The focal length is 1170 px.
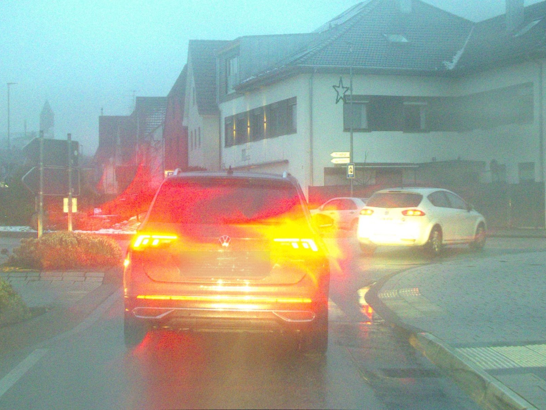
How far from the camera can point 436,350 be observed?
10.6 m

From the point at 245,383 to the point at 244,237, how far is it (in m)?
1.17

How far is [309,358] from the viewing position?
967cm

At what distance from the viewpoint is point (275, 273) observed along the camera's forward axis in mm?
9548

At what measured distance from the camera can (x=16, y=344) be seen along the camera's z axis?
10441 millimetres

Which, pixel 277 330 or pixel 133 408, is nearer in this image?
pixel 133 408

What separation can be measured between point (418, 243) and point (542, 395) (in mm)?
16603

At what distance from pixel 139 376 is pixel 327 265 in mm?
1779

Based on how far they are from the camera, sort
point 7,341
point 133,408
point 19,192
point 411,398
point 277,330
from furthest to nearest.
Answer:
1. point 19,192
2. point 7,341
3. point 277,330
4. point 411,398
5. point 133,408

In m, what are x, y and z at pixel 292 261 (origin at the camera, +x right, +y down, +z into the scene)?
(0.16, 0.46, 9.57)

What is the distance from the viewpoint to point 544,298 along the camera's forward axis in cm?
1485

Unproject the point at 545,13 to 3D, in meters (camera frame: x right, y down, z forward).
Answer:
(12.63, -8.80, 54.44)

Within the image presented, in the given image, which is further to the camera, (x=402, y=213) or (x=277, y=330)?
(x=402, y=213)

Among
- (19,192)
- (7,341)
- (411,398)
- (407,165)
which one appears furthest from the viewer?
(407,165)

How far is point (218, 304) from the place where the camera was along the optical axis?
944 cm

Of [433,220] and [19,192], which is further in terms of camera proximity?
[19,192]

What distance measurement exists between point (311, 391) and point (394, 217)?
15778mm

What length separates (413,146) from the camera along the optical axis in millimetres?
55914

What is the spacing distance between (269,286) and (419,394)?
60.7 inches

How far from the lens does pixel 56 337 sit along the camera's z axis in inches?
443

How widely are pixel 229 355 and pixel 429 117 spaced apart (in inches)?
2089

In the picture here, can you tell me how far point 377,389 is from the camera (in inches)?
351

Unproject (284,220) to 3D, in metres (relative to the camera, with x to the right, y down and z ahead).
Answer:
(0.09, 0.13, 9.57)
